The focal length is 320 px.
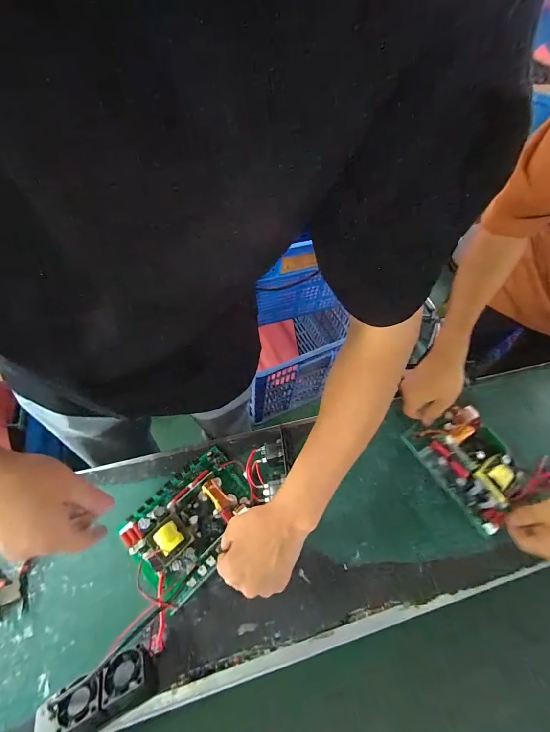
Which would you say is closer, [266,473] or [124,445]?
[266,473]

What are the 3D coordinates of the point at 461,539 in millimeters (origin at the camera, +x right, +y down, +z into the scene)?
(241, 225, 419)

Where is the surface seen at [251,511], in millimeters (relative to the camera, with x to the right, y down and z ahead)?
(-27, 164, 364)

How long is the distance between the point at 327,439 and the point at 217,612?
261 mm

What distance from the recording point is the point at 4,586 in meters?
0.387

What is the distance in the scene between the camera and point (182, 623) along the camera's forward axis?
387 millimetres

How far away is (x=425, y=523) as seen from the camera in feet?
1.431

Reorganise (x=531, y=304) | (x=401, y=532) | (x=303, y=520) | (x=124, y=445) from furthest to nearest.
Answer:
(x=531, y=304) → (x=124, y=445) → (x=401, y=532) → (x=303, y=520)

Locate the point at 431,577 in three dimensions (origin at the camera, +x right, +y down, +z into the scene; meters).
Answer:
(0.200, 0.270, 0.412)

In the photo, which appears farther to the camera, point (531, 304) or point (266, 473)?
point (531, 304)

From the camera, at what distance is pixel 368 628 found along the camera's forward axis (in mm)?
390

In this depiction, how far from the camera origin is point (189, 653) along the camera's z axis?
372mm

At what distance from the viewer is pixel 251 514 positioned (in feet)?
1.188

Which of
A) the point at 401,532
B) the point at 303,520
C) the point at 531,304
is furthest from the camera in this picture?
the point at 531,304

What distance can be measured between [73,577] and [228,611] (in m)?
0.197

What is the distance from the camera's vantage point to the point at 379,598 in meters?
0.404

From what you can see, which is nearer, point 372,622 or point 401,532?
point 372,622

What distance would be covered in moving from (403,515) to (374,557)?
0.069 m

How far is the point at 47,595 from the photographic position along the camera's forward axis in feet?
1.279

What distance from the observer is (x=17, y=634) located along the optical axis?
37.0 centimetres

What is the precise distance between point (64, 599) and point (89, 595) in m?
0.028

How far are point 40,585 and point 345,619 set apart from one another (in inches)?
14.72

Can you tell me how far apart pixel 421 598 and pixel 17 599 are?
0.489m
